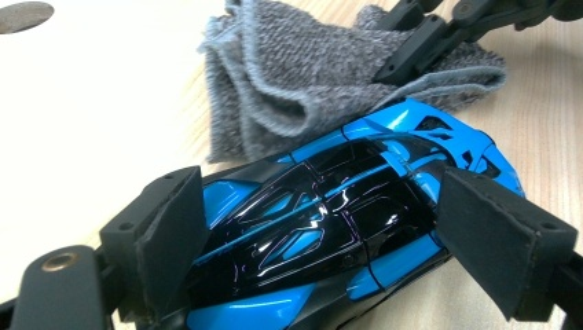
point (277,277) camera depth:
8.7 cm
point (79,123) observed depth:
16.2 cm
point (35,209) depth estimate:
13.1 cm
